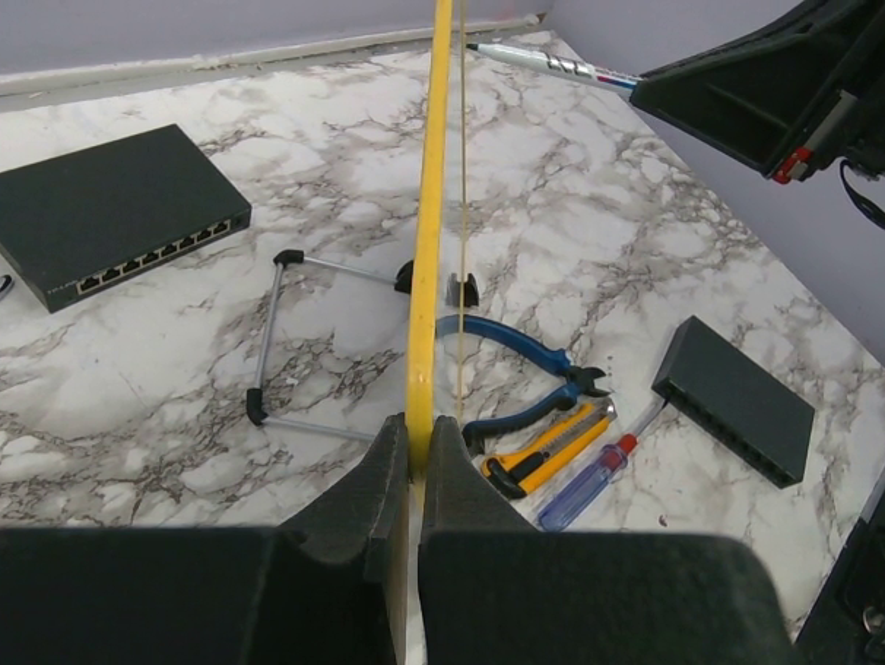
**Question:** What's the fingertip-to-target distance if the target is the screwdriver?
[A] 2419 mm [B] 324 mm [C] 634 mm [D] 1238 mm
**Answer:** B

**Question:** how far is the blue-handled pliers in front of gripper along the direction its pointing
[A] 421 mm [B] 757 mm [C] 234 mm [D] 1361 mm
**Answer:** C

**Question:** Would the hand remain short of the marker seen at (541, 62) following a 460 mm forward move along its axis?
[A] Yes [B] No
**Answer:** B

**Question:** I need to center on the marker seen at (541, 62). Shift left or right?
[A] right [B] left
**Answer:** A

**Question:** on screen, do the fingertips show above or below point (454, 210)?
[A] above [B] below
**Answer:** B

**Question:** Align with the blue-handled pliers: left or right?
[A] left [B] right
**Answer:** B

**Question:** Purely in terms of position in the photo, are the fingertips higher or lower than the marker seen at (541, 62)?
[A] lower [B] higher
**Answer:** A

